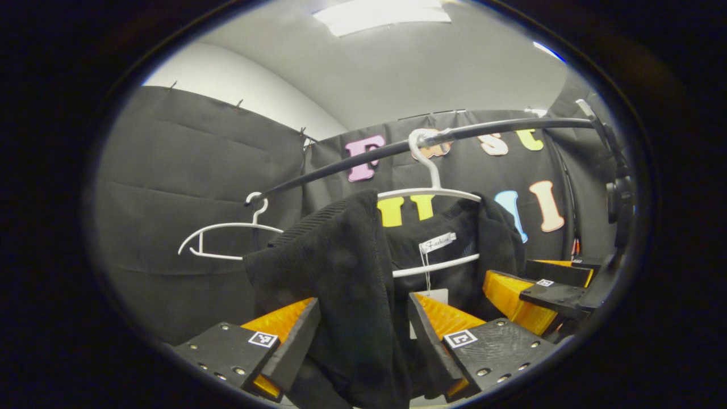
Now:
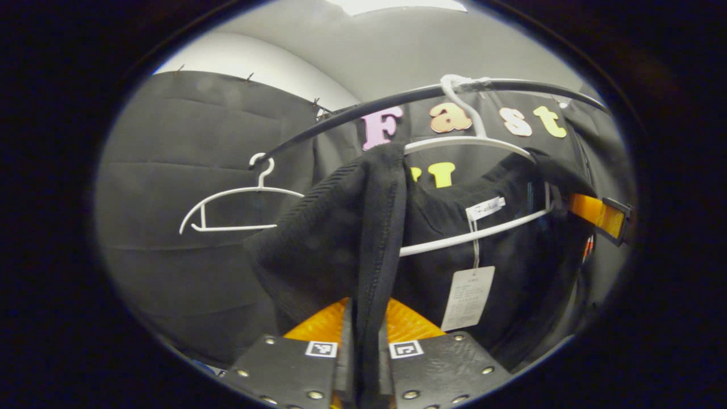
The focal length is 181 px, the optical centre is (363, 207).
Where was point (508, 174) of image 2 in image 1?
[462, 212]
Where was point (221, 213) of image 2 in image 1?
[218, 242]
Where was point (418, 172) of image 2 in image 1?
[401, 202]
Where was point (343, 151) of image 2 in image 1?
[330, 182]
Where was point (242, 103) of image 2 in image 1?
[233, 131]
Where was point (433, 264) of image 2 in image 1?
[402, 289]
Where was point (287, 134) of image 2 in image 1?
[276, 166]
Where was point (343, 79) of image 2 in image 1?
[329, 106]
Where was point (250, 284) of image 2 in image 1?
[247, 310]
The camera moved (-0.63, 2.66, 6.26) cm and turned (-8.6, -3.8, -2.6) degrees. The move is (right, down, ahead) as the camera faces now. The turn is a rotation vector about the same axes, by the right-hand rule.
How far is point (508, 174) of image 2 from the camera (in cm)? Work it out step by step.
In image 1: (462, 212)
Lens distortion: too large to triangulate
Depth by eye ~ 16.0 cm
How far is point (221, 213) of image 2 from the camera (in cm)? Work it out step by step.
In image 1: (218, 242)
Lens distortion: too large to triangulate
Depth by eye ~ 63.5 cm
